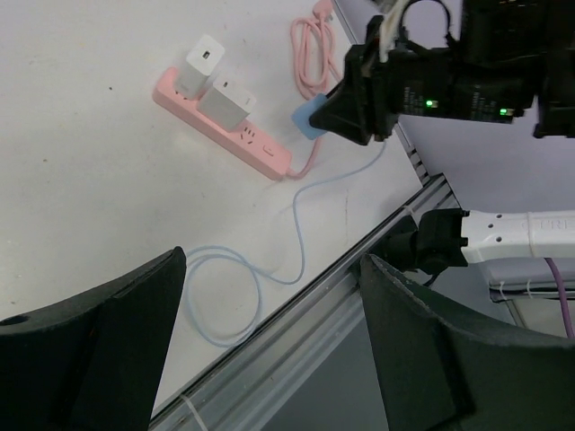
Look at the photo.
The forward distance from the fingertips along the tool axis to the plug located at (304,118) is 10.7 in.
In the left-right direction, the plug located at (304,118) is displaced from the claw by 0.9 in to the right.
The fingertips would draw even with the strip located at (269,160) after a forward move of 11.6 in.
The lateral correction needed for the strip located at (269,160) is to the left.
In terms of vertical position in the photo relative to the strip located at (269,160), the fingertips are further down.
